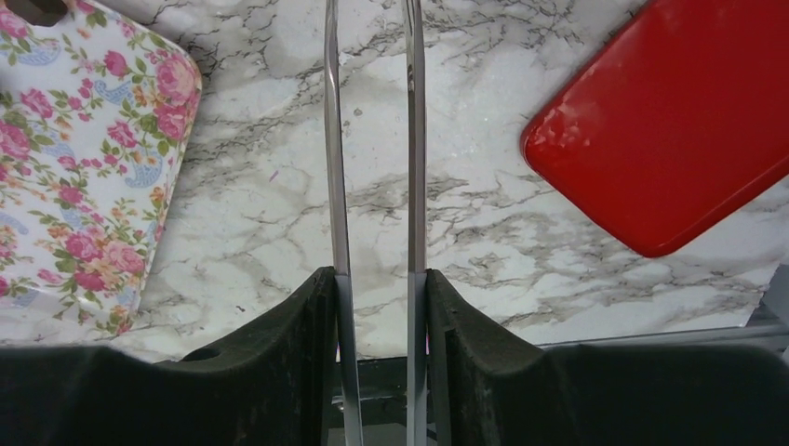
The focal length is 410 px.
Q1. Which way in the frame, right or left, does the flowered tray at (100, 83) need to be nudged to align with the gripper?
A1. right

Q2. If the red lid were picked up and set down at the flowered tray at (100, 83), which way would it have moved across the image: left or right?
A2. left

